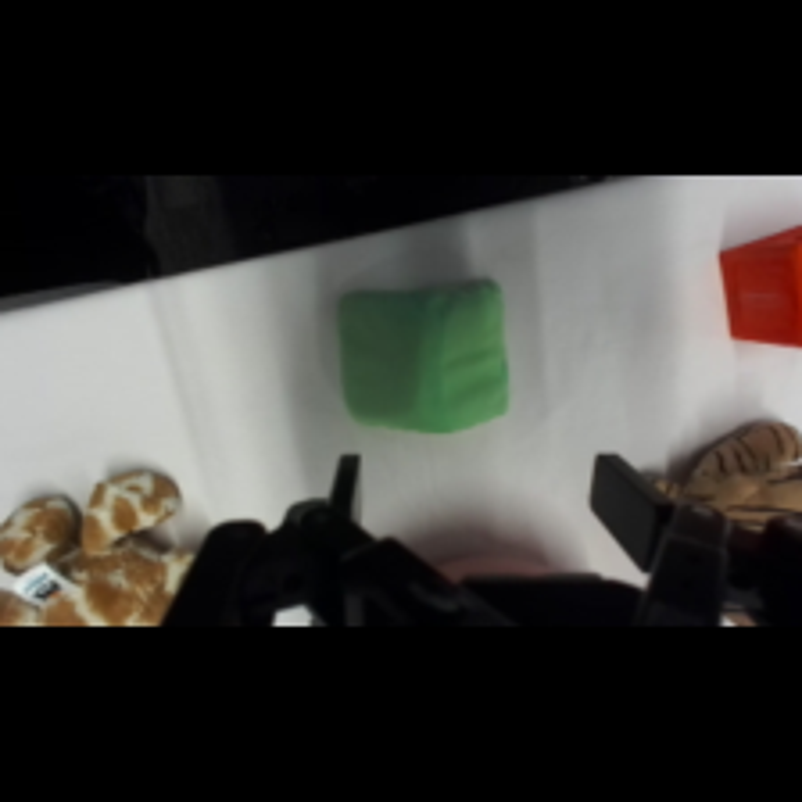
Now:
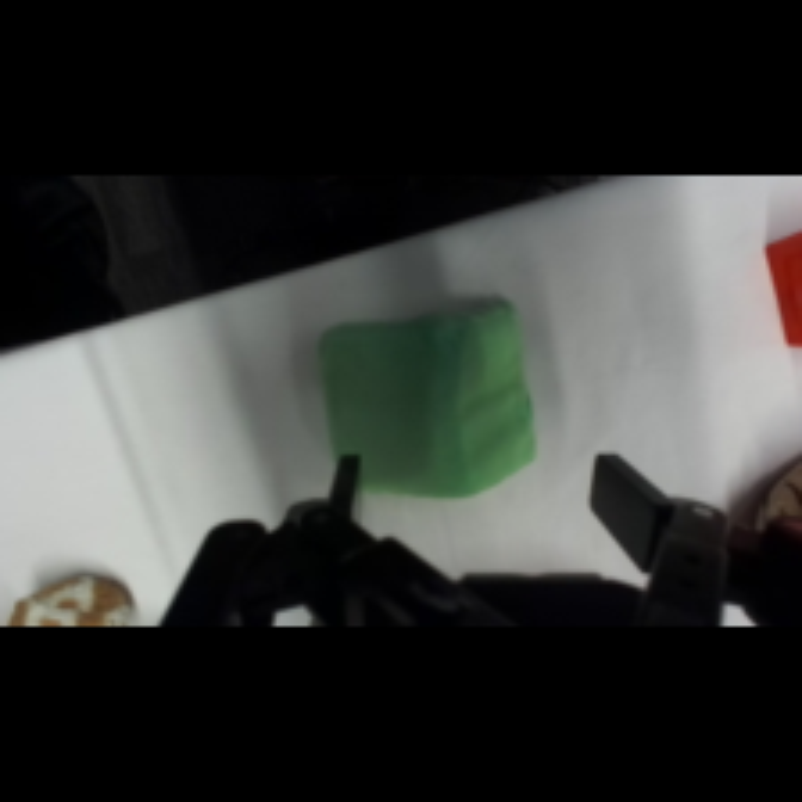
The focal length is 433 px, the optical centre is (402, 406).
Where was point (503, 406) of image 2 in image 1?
[480, 366]
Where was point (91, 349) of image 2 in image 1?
[155, 297]
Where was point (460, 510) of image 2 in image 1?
[442, 450]
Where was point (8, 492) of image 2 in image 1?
[91, 402]
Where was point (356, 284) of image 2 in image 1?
[371, 258]
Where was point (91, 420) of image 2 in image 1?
[156, 352]
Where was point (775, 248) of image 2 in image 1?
[727, 255]
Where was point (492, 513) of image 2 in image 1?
[468, 455]
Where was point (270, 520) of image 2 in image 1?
[290, 444]
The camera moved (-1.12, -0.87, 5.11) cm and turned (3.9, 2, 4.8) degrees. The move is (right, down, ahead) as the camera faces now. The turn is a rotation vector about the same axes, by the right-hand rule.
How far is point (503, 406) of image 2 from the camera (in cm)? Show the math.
Same point in image 1: (480, 366)
Lens distortion: small
Corrected for the turn = (480, 366) rotated by (-3.9, -2, -4.8) degrees = (462, 390)
Disparity in x = 462 - 503 = -41 px
Pixels from centre = 462 - 402 = 60 px
Depth = (focal length × move right - pixels from centre × move ahead) / disparity = (433 × (-1.12) - 60 × 5.11) / (-41) = (-484.96 - 306.6) / (-41) = -791.56 / (-41) = 19.3 cm
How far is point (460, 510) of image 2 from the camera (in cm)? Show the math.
Same point in image 1: (442, 450)
Lens distortion: small
Corrected for the turn = (442, 450) rotated by (-3.9, -2, -4.8) degrees = (432, 477)
Disparity in y = 477 - 510 = -33 px
Pixels from centre = 477 - 406 = 71 px
Depth = (focal length × move down - pixels from centre × move ahead) / disparity = (433 × (-0.87) - 71 × 5.11) / (-33) = (-376.71 - 362.81) / (-33) = -739.52 / (-33) = 22.4 cm
